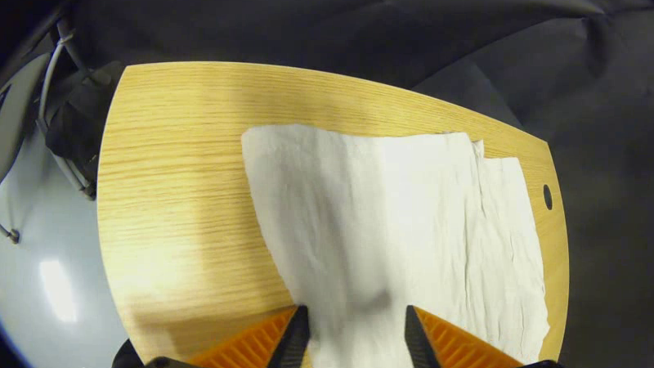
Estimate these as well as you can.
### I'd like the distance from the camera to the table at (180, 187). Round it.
Approximately 13 centimeters

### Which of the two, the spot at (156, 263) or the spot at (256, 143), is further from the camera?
The spot at (256, 143)

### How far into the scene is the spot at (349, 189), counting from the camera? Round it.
Approximately 18 centimeters

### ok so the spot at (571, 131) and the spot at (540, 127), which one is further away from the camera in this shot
The spot at (540, 127)

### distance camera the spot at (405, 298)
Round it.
Approximately 18 centimeters

